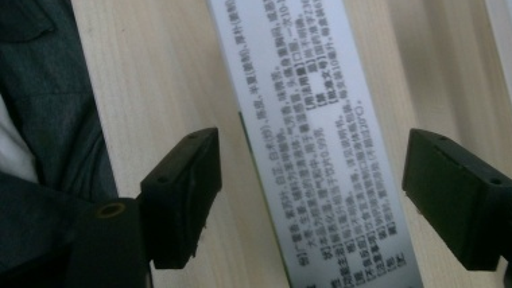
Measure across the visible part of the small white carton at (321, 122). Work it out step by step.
Physical size ≈ 2.6 cm
Opposite edges: (248, 144), (374, 108)
Size in pixels = √((374 − 248)² + (144 − 108)²) = 131 px
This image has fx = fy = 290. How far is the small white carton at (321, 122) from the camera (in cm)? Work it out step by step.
Depth = focal length × physical size ÷ size in pixels = 290 × 2.6 ÷ 131 = 5.8 cm
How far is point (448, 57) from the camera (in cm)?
16.5
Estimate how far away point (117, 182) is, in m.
0.15
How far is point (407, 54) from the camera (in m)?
0.16
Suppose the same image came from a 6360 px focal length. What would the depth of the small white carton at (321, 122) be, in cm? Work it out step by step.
Depth = focal length × physical size ÷ size in pixels = 6360 × 2.6 ÷ 131 = 126.2 cm
